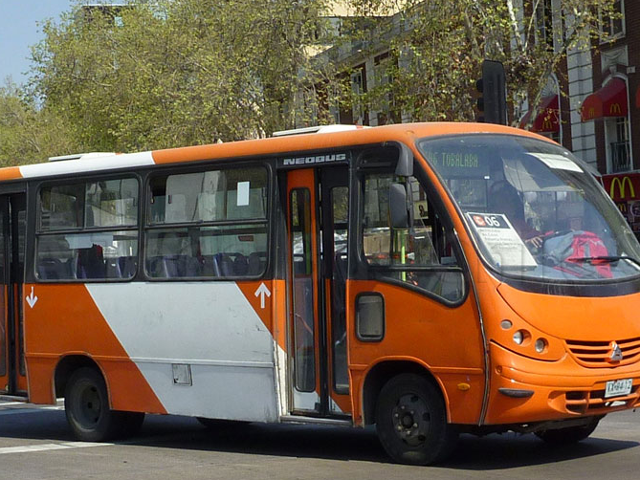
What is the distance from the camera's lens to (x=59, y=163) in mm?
13459

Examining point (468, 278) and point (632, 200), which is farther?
point (632, 200)

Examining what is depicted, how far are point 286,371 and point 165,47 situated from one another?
23.8m

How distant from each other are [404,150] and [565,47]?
18.4 meters

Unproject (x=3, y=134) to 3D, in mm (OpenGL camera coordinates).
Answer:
(-17376, 5802, -71404)

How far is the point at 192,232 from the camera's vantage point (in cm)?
1196

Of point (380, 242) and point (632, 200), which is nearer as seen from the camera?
point (380, 242)

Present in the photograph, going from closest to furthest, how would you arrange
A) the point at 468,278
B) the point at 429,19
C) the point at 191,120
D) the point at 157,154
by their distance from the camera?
the point at 468,278, the point at 157,154, the point at 429,19, the point at 191,120

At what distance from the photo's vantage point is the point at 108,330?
41.7 ft

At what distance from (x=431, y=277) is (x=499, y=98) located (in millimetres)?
6324

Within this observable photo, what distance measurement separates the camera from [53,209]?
44.1 ft

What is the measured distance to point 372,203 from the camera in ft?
34.8

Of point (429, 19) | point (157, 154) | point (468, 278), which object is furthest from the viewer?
point (429, 19)

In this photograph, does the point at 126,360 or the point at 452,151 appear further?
the point at 126,360

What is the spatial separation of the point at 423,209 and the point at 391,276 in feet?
1.98

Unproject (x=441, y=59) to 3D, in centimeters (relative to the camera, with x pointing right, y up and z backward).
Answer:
(251, 373, -2704)

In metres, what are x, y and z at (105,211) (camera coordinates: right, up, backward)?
(-2.12, 0.28, -12.86)

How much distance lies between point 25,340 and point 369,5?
16.4 metres

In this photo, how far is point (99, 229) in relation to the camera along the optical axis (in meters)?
12.9

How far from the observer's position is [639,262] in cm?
1057

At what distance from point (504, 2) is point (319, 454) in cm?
1908

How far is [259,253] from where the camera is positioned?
449 inches

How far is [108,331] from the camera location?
12.7 meters
